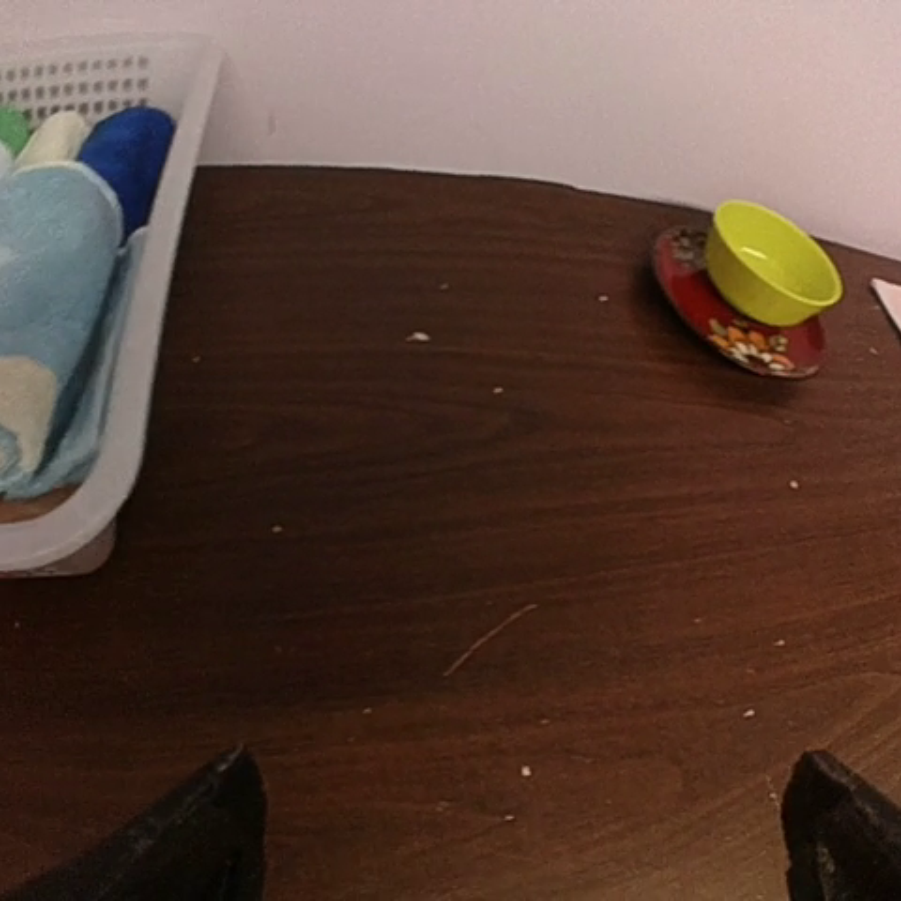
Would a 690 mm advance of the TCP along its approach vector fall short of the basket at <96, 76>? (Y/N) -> N
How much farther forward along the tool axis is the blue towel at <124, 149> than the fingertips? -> about 261 mm
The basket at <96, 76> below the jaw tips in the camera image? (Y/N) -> N
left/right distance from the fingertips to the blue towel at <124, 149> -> 226 mm to the left
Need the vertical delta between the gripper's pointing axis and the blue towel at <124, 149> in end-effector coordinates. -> 137 mm up
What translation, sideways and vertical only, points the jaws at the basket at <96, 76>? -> 270 mm to the left, 195 mm up
